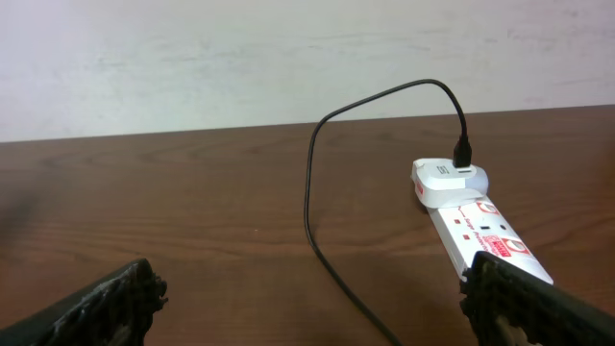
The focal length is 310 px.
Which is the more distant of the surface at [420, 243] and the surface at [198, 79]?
The surface at [198, 79]
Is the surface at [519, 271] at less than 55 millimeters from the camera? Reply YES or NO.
NO
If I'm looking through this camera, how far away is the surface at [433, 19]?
Approx. 509 millimeters
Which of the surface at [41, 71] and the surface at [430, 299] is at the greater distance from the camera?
The surface at [41, 71]
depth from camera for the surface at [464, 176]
Approx. 319 millimeters
